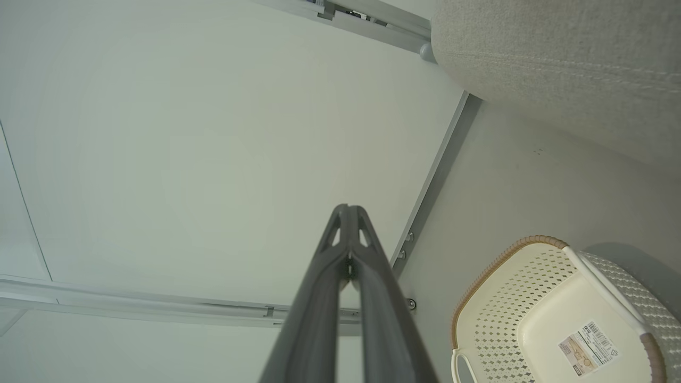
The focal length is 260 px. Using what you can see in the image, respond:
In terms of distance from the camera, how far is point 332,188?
0.802 metres

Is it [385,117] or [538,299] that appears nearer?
[538,299]

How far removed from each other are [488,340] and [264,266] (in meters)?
0.697

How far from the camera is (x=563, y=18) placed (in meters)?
0.172

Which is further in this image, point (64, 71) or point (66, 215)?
point (66, 215)

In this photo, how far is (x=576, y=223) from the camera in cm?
44.6

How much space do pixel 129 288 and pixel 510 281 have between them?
1.147 metres

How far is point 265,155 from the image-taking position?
2.410 ft

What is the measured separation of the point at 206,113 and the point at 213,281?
589 millimetres

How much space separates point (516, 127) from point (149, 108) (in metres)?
0.898

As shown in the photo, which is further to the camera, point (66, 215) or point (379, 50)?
point (66, 215)

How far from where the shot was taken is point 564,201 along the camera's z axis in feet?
1.551

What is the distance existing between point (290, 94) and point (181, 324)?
80.9cm

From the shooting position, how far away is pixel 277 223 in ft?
2.764

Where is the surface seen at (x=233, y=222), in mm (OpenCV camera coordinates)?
(-334, 95, 823)

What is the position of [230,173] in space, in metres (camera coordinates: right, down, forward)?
(-0.311, -0.052, 0.748)

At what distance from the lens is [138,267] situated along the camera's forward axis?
2.838 feet

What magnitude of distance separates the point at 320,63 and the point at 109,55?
491 mm

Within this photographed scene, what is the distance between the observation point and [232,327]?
85.4 centimetres

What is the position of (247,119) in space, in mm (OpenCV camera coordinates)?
(-242, -189, 684)

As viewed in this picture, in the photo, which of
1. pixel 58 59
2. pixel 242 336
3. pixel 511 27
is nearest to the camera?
pixel 511 27

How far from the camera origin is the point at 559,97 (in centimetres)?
20.4

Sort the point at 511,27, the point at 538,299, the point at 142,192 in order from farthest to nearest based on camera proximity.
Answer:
the point at 142,192, the point at 538,299, the point at 511,27
